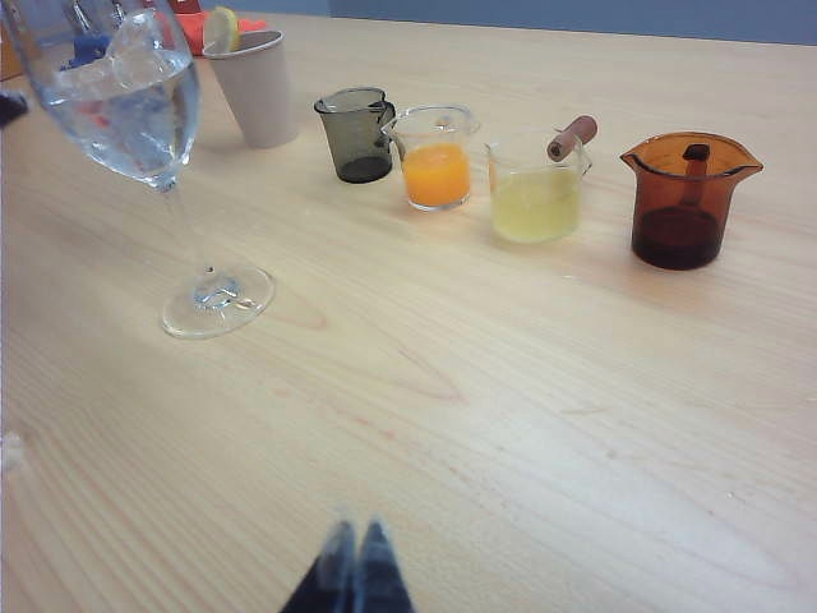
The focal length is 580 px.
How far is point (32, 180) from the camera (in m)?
0.598
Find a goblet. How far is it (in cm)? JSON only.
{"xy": [123, 102], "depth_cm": 27.6}
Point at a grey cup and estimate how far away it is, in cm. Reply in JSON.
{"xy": [358, 136], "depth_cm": 46.3}
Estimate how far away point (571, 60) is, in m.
0.652
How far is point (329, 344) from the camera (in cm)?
33.5
